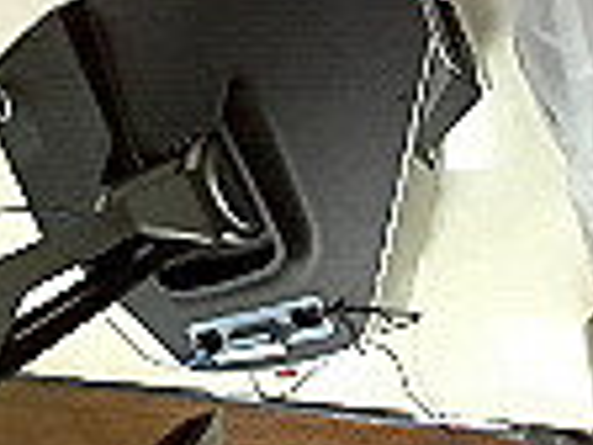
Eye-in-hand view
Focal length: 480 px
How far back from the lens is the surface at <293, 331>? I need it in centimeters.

57.9 centimeters

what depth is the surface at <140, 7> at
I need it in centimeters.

61.1 centimeters

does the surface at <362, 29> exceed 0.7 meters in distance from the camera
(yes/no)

No

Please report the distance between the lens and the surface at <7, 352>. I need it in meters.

0.321 meters

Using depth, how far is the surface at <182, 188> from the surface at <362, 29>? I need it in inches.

9.1 inches

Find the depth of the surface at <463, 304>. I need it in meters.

0.847 meters

